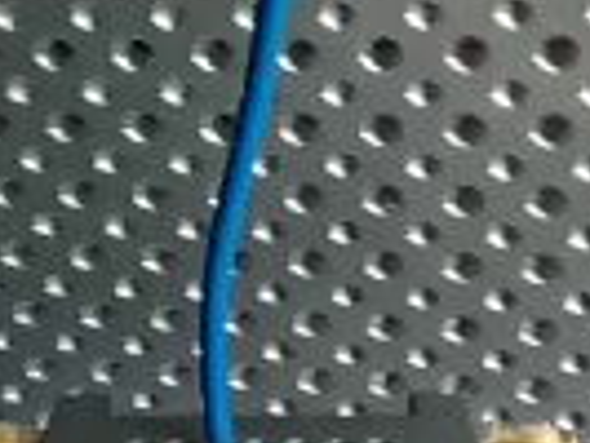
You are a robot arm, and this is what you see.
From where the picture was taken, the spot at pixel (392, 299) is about 35 centimeters away.
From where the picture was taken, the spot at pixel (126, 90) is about 33 centimeters away.
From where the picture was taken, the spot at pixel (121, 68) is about 33 centimeters away.
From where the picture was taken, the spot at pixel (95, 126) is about 34 centimeters away.
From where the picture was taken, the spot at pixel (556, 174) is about 33 centimeters away.
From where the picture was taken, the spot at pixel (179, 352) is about 37 centimeters away.
